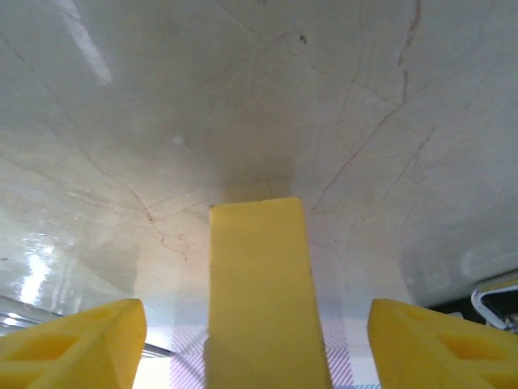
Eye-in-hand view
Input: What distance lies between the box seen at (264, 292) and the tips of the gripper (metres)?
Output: 0.007 metres
